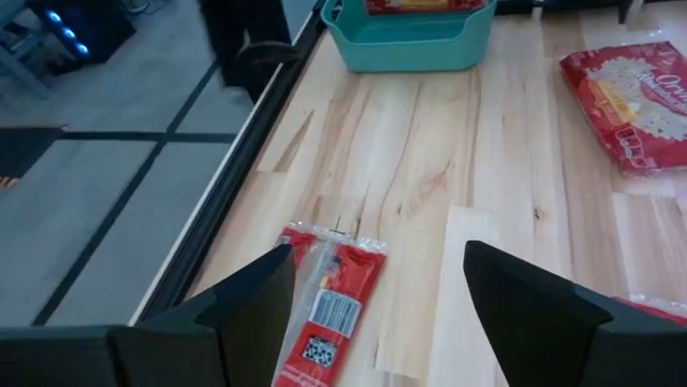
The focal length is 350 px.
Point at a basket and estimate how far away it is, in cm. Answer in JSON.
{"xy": [419, 42], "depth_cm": 39.9}
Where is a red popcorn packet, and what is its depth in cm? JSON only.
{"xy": [626, 80], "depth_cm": 33.6}
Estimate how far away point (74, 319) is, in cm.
138.8
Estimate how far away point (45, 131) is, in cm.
238.6
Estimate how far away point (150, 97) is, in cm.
232.5
